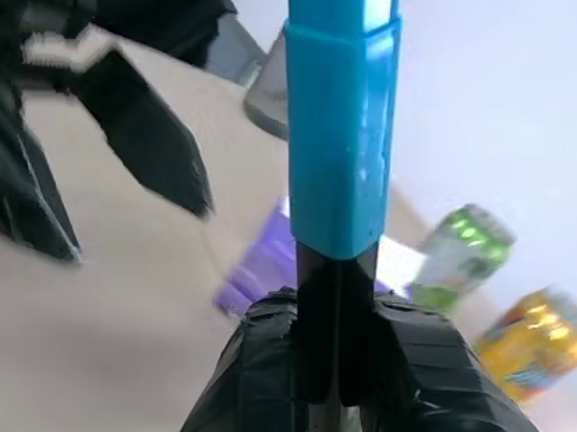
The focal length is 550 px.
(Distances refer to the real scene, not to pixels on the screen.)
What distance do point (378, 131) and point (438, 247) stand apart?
15.20 inches

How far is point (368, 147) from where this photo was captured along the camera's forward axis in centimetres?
6.9

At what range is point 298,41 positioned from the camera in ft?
0.216

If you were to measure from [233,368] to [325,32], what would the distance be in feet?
0.140

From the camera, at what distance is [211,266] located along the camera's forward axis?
0.389 m

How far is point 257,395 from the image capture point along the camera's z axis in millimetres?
64

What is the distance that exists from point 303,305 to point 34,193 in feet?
0.273

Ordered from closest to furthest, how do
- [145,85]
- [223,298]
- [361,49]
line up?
[361,49] → [145,85] → [223,298]

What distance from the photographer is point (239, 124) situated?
25.31 inches

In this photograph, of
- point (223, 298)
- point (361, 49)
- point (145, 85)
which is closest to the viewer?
point (361, 49)

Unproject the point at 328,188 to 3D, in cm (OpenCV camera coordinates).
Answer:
(0.5, -0.3, 7.1)

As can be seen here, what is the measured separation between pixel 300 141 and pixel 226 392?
33 millimetres

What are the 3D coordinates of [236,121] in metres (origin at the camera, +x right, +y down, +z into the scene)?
(-0.060, -0.108, 0.644)

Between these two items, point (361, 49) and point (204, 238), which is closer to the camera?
point (361, 49)

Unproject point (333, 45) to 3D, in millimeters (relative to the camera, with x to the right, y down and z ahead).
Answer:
(5, -19, 64)

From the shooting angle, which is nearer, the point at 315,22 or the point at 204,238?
the point at 315,22

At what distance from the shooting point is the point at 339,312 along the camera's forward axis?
77 millimetres

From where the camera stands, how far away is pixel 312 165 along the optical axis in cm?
7.1

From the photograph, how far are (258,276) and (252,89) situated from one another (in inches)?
14.72

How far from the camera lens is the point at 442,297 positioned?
45.7cm

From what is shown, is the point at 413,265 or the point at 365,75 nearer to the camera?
the point at 365,75

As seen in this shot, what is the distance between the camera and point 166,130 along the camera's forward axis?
0.667 feet

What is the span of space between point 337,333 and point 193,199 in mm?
132
